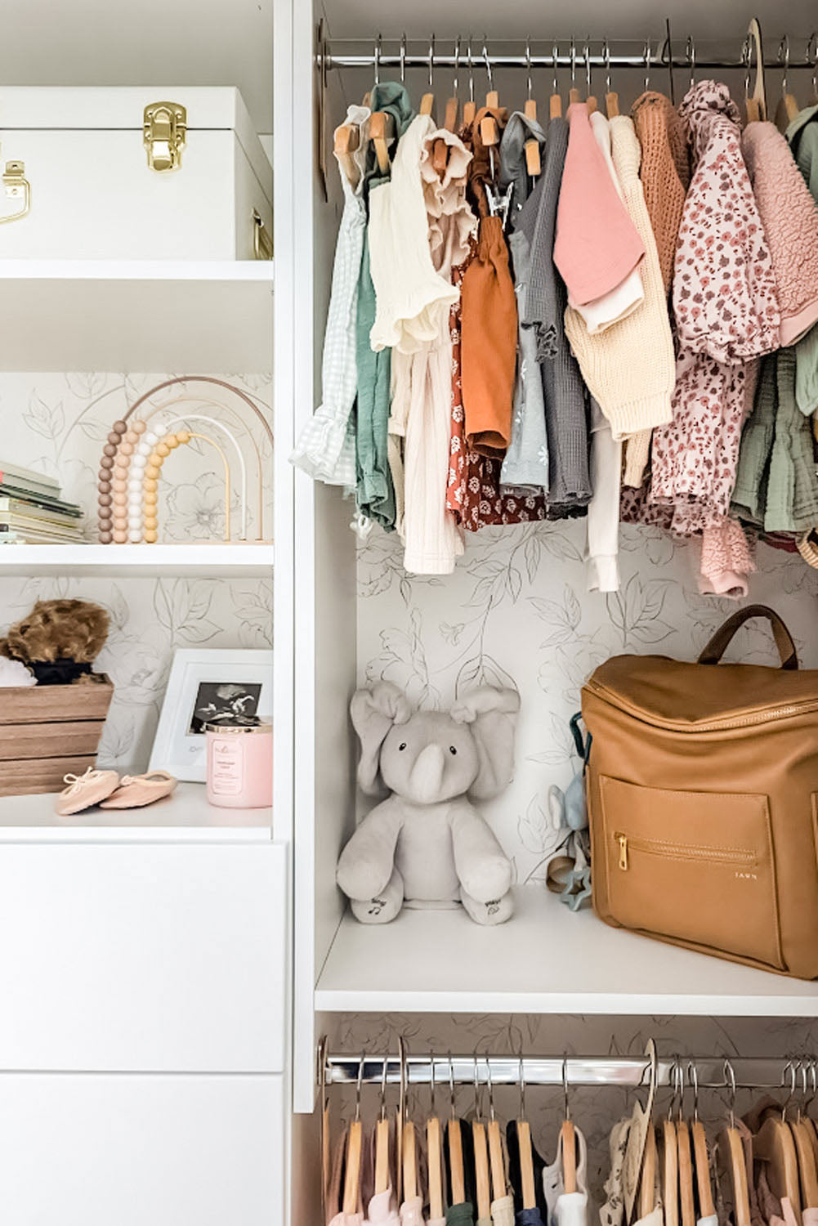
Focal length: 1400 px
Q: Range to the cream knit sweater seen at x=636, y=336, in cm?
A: 149.4 centimetres.
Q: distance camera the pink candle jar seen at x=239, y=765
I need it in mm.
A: 1659 millimetres.
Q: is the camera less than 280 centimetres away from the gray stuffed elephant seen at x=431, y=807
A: Yes.
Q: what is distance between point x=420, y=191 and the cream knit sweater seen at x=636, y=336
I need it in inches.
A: 11.0 inches.
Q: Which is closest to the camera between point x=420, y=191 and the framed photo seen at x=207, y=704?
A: Point x=420, y=191.
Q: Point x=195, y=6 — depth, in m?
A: 1.631 metres.
